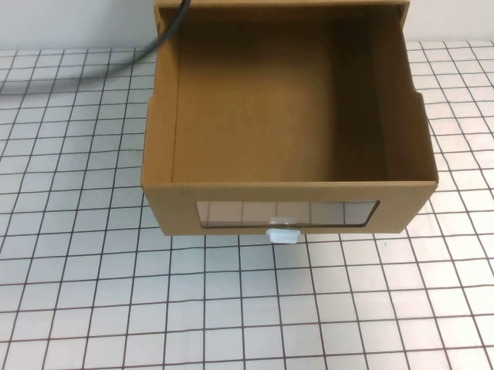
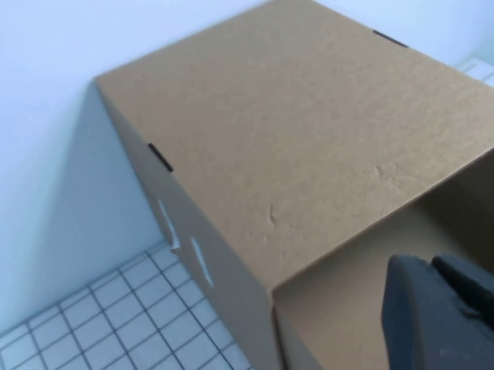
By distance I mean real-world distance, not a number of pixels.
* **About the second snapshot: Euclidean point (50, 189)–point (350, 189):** 15.0 in
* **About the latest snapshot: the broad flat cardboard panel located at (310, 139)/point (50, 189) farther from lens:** Point (50, 189)
